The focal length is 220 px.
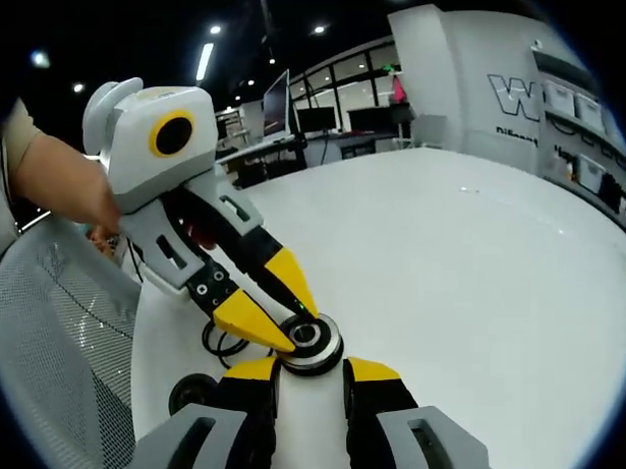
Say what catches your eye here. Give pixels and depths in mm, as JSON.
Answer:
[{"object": "metal wheel", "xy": [310, 343], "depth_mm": 114}]

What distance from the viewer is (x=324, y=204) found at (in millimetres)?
362

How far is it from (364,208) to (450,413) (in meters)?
0.29

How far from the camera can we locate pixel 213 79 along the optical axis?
9.283 ft

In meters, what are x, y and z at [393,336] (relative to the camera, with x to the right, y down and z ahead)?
(0.056, 0.069, 0.129)

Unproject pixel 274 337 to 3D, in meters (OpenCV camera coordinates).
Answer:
(-0.021, 0.055, 0.105)

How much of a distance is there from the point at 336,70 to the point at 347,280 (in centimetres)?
403.6

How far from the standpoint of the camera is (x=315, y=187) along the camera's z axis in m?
0.46

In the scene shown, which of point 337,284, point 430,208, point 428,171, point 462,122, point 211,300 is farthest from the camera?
point 462,122

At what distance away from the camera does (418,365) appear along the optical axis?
0.341ft

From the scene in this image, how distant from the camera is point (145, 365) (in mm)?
118

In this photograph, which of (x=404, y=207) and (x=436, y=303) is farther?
(x=404, y=207)

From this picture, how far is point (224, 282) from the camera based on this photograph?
107mm

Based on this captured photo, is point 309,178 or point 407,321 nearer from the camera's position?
point 407,321

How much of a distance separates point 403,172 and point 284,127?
1.198 feet

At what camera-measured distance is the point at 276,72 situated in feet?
10.63

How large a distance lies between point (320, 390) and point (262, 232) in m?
0.10

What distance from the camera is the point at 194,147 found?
0.09 m
